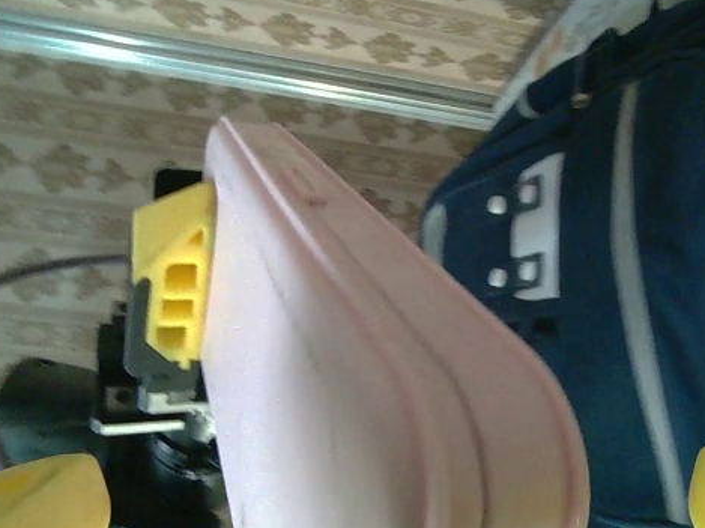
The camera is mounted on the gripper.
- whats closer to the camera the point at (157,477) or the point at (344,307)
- the point at (344,307)
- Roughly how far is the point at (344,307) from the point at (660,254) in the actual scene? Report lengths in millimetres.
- around 230 mm
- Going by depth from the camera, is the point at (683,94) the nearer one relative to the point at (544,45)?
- yes
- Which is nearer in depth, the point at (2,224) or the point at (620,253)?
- the point at (620,253)
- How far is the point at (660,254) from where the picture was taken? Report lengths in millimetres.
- around 268 mm
